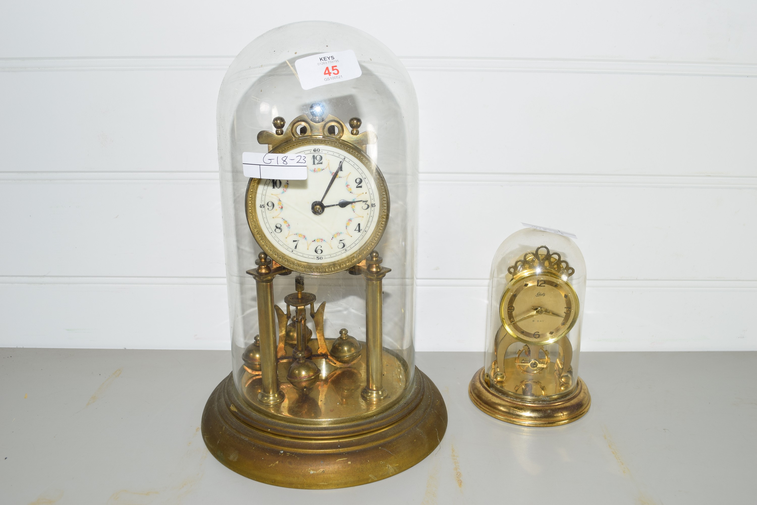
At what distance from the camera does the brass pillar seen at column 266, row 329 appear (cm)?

50.0 cm

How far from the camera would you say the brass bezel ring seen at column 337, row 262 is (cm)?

48.9 cm

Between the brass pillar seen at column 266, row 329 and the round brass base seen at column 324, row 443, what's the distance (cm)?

9.0 cm

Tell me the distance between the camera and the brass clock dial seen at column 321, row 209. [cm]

47.9 cm

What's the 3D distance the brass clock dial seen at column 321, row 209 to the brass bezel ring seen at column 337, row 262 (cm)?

4.0 cm

